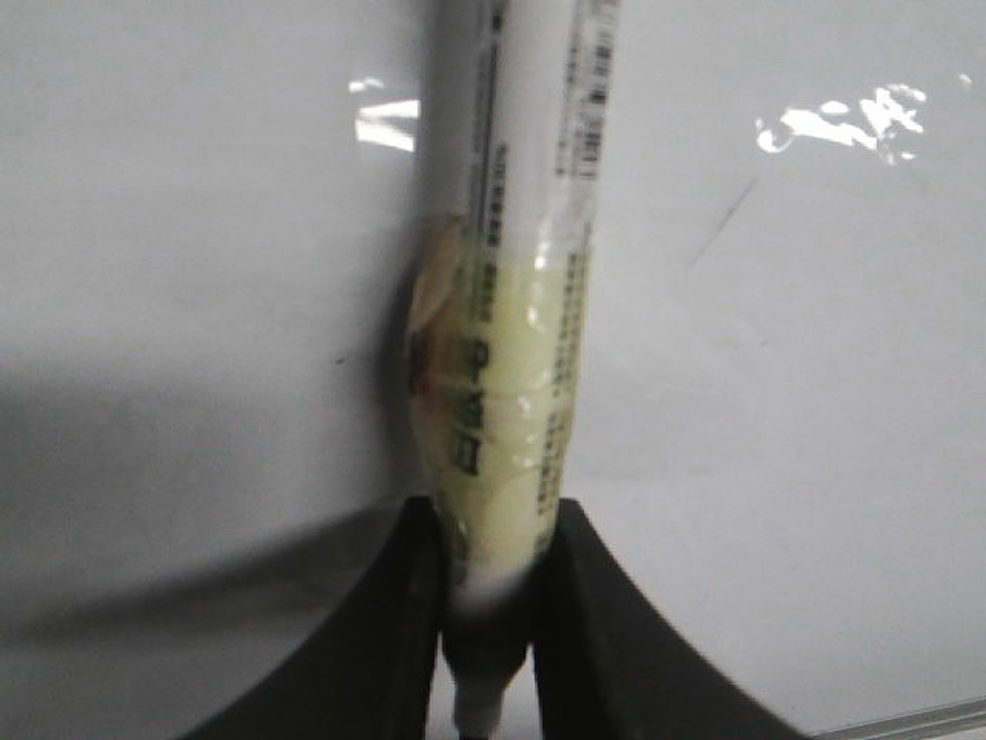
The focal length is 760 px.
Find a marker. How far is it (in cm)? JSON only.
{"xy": [495, 327], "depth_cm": 9.1}
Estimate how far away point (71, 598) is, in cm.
12.2
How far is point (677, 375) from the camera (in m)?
0.135
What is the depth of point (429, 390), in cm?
9.9
